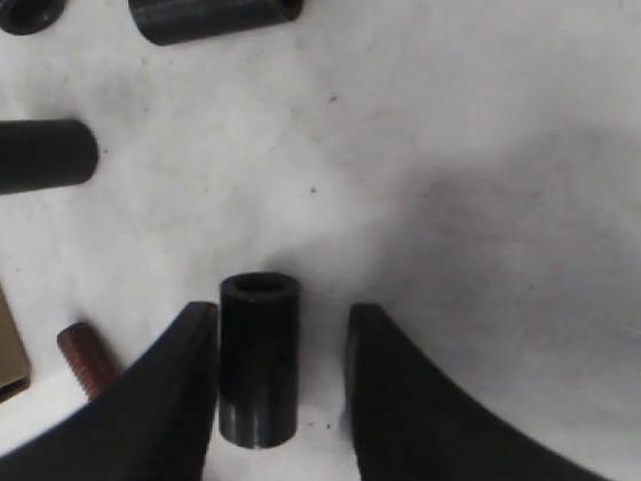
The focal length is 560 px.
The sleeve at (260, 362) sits 11 centimeters from the camera.
